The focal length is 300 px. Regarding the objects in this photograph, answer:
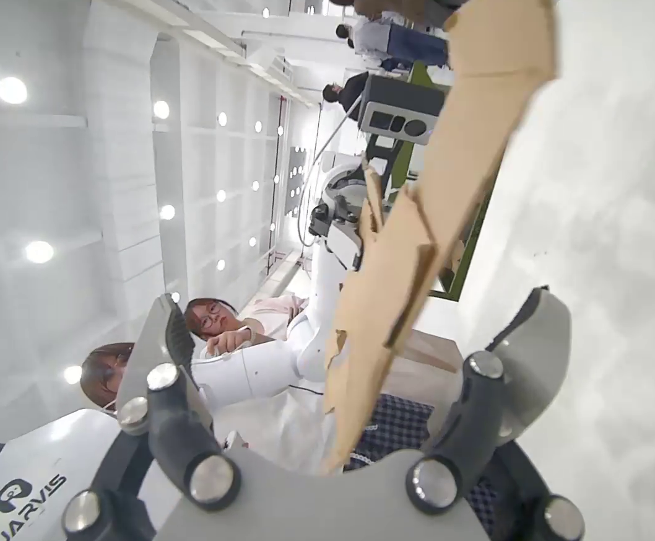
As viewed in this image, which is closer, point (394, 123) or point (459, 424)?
point (459, 424)

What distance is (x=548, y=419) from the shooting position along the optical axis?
0.988 ft

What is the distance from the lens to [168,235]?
15.807 ft

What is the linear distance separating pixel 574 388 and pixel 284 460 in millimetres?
651

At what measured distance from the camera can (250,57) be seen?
519.7cm

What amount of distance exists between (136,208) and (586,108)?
495.0 cm

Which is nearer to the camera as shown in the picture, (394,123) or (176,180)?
(394,123)

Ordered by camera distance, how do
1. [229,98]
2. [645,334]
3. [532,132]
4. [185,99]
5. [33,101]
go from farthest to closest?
1. [229,98]
2. [185,99]
3. [33,101]
4. [532,132]
5. [645,334]

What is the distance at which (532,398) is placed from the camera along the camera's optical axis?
2.91 inches

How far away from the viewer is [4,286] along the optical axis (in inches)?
117.36

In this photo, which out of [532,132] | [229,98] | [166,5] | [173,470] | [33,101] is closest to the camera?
[173,470]

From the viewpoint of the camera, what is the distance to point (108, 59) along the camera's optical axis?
347.5 centimetres

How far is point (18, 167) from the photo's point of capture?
3.02 m

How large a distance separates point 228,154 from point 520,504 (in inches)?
255.02

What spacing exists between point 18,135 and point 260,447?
4263 millimetres

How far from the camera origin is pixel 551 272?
345 mm

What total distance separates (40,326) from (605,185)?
15.784 ft

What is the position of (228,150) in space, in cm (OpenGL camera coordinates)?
(-194.6, 229.6, -574.1)

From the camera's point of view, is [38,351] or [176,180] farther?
[176,180]

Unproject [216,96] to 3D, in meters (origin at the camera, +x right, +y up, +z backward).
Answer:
(-1.996, 3.071, -5.245)

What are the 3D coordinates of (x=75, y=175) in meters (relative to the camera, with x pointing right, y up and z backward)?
(-3.104, 1.168, -3.562)

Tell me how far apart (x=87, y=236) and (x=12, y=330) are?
1.34 metres

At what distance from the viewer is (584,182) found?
0.31 meters
